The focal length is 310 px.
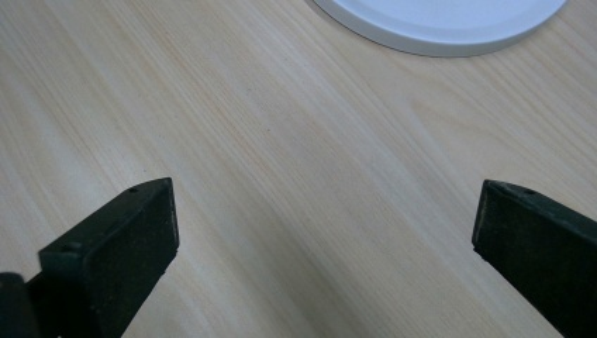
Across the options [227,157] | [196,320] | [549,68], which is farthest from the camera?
[549,68]

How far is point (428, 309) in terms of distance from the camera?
0.15m

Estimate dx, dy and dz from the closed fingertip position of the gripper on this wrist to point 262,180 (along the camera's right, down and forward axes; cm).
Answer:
(-2.8, 0.0, 5.4)

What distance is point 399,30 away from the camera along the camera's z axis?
0.18 m

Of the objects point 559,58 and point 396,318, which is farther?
point 559,58

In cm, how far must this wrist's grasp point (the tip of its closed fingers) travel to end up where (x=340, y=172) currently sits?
5.9

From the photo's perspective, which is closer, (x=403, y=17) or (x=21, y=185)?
(x=21, y=185)

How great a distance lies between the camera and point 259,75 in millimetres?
183

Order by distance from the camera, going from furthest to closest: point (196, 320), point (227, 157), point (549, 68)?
point (549, 68), point (227, 157), point (196, 320)

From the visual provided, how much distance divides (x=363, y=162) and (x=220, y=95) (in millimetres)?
91

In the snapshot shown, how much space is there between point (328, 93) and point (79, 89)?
0.14 meters

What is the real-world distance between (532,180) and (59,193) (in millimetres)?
260

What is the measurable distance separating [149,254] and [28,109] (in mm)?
156

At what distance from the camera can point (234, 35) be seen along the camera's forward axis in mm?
189

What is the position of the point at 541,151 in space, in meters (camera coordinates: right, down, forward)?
(0.144, -0.010, 0.179)

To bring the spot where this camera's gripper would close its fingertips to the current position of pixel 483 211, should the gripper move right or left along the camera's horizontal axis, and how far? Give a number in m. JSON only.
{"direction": "right", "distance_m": 0.045}

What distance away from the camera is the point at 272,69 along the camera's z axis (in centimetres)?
18.4

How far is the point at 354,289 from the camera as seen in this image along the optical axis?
154mm

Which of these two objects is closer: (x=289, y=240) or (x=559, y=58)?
(x=289, y=240)

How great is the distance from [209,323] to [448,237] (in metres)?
0.13

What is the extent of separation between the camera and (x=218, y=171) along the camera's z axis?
0.17 meters

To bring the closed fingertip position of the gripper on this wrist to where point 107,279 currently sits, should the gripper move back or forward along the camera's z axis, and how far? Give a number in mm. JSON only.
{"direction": "back", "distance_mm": 51}

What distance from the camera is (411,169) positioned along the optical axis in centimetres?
17.2

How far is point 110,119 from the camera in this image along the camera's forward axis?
0.17 metres

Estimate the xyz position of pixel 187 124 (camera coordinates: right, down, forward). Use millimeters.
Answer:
(-62, -25, 172)

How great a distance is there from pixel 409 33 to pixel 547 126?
0.331ft

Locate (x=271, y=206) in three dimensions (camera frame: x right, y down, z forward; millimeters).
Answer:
(-14, 20, 163)
